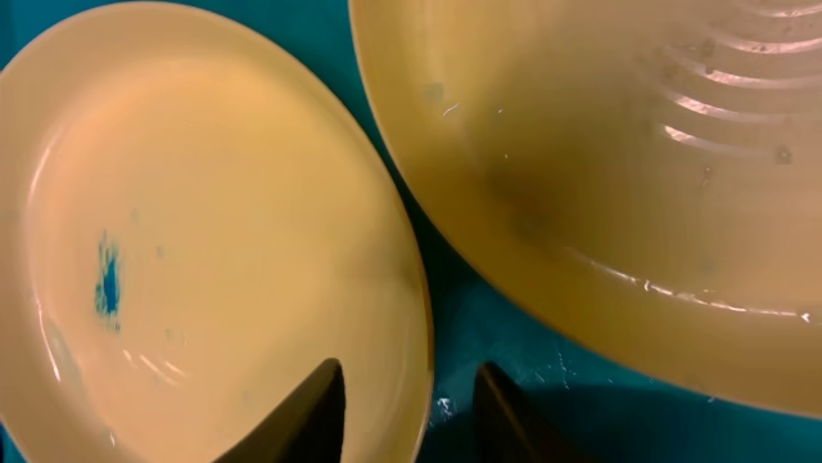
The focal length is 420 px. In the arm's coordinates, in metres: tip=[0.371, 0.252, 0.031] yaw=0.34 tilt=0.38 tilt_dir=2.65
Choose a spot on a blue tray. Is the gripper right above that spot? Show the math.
Blue tray: pixel (632, 418)
Spot straight below the gripper: (432, 335)
Error right in the image ≈ 0.056 m
Error up in the image ≈ -0.021 m
Image right, in the arm's axes = (cos(yaw), sin(yaw)) = (cos(0.34), sin(0.34)) = (0.943, 0.333)
Image up, in the arm's axes = (-sin(yaw), cos(yaw)) = (-0.333, 0.943)
Move = error right × image right + error up × image up = 0.056 × (0.943, 0.333) + (-0.021) × (-0.333, 0.943) = (0.060, -0.001) m
Goal = tip + move = (0.371, 0.252) + (0.060, -0.001) = (0.431, 0.251) m
Distance to move = √(0.060² + (-0.001)²) = 0.060 m
Lined up (within 0.02 m)? 0.060 ≥ 0.02, so no
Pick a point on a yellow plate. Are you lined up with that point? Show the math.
Yellow plate: pixel (209, 265)
Spot straight below the gripper: (432, 335)
Error right in the image ≈ -0.085 m
Error up in the image ≈ 0.013 m
Image right, in the arm's axes = (cos(yaw), sin(yaw)) = (cos(0.34), sin(0.34)) = (0.943, 0.333)
Image up, in the arm's axes = (-sin(yaw), cos(yaw)) = (-0.333, 0.943)
Move = error right × image right + error up × image up = -0.085 × (0.943, 0.333) + 0.013 × (-0.333, 0.943) = (-0.084, -0.016) m
Goal = tip + move = (0.371, 0.252) + (-0.084, -0.016) = (0.287, 0.236) m
Distance to move = √((-0.084)² + (-0.016)²) = 0.086 m
Lined up (within 0.02 m)? 0.086 ≥ 0.02, so no
